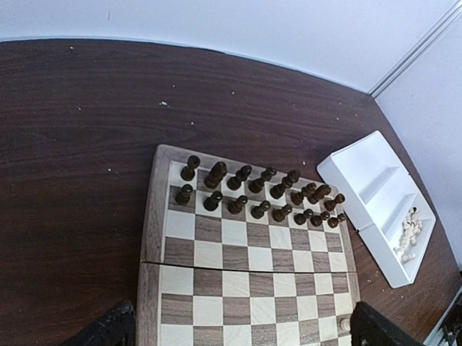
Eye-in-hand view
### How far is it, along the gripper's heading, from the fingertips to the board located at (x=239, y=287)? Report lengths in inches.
It's 5.0 inches.

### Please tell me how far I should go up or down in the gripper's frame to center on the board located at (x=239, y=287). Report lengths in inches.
Shift 4.5 inches down.

